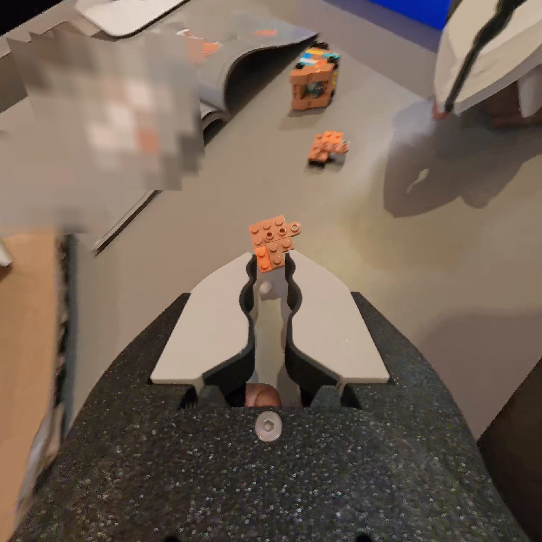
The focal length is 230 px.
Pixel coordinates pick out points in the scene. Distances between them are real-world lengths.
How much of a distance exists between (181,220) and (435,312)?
21.3cm

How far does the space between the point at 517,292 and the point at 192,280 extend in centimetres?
23.2

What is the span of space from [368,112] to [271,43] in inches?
5.12

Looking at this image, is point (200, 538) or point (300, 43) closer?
point (200, 538)

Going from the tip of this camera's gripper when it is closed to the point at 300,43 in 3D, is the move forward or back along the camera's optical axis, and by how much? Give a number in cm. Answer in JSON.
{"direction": "forward", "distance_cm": 12.6}

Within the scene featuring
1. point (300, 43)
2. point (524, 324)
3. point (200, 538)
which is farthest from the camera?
point (300, 43)

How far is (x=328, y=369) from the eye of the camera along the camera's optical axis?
0.07 metres

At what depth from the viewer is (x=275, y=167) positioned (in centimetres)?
21.3

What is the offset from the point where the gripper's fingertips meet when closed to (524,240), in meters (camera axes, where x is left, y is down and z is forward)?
(-0.183, -0.012, 0.019)

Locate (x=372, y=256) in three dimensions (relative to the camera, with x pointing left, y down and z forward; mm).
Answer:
(-77, -11, 173)

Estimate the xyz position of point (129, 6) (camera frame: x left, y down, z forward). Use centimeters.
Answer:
(21.0, -39.4, 33.9)

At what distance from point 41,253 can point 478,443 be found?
362 millimetres

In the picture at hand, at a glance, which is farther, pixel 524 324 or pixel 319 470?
pixel 524 324

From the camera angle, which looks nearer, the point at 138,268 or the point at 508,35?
the point at 508,35

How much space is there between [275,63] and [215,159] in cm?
14.8

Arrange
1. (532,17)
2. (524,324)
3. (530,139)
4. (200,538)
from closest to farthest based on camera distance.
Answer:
(200,538), (532,17), (524,324), (530,139)

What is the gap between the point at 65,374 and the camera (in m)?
0.17

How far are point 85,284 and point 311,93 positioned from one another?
0.905ft

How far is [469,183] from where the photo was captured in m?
0.18

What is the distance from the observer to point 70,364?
17.2cm

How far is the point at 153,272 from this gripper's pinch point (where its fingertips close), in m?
0.11

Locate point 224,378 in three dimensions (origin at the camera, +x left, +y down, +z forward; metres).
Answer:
(0.014, 0.032, 0.069)

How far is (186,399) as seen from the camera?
0.06m

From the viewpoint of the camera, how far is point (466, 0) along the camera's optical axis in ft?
0.42

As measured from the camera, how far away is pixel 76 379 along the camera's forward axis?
0.551 feet

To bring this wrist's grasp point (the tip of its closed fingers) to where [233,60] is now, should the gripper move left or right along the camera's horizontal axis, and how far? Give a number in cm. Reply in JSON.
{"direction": "left", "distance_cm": 3.4}

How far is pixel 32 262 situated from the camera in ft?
0.67
